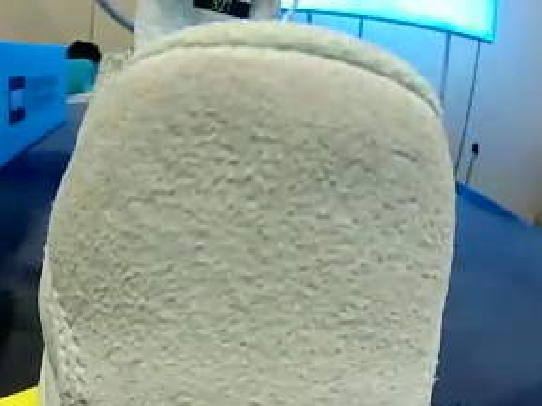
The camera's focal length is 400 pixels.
Between pixel (8, 318) and pixel (27, 269), the one that comes first in depth is pixel (8, 318).
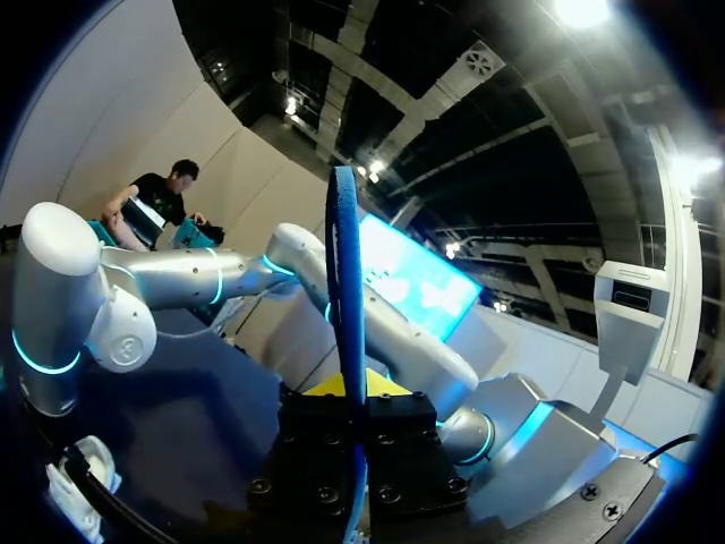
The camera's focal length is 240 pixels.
Between pixel (318, 209) and pixel (419, 277), the one that comes first in depth is pixel (419, 277).
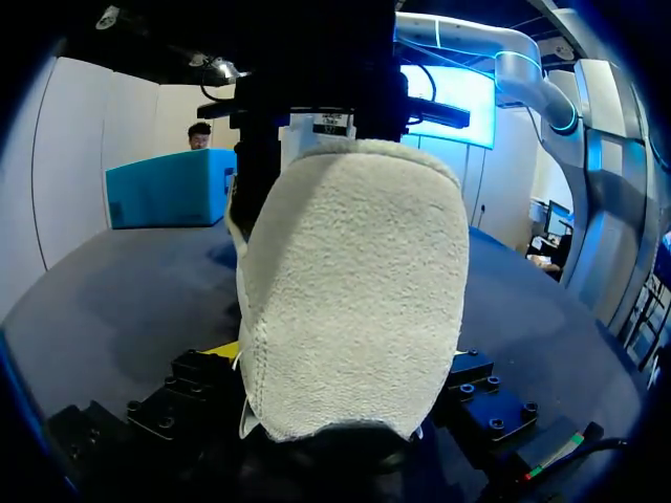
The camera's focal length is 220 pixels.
Between pixel (511, 322) and pixel (414, 84), the one that comes first in depth is pixel (511, 322).
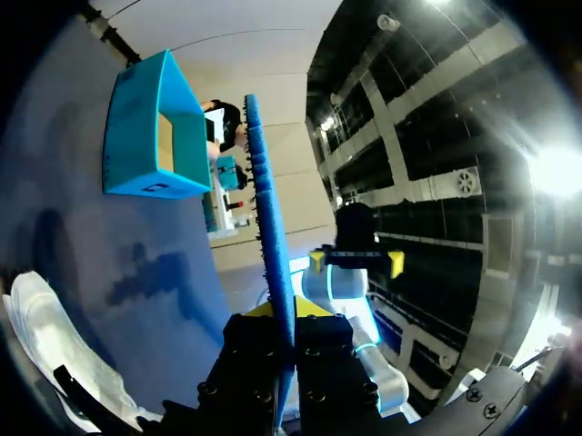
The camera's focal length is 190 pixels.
Between pixel (168, 262) and pixel (413, 330), the one that comes first in depth is pixel (168, 262).
